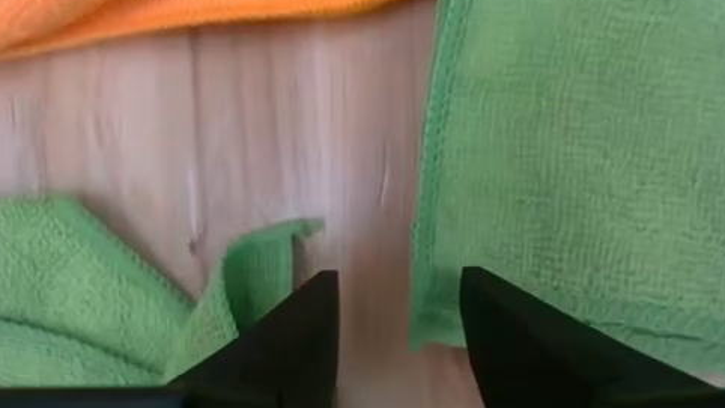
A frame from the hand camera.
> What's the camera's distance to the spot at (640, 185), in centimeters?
That's 11.3 centimeters.
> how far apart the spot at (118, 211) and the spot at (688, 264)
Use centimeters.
It comes to 14.2 centimeters.
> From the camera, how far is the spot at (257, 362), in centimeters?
It's about 6.4 centimeters away.
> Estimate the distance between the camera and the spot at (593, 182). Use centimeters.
Depth: 11.4 centimeters.
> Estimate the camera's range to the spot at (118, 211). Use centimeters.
It's 12.9 centimeters away.
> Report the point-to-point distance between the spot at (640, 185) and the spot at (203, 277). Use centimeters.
It's about 10.9 centimeters.
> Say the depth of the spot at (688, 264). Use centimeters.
11.1 centimeters, roughly.
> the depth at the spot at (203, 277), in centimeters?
12.6 centimeters.
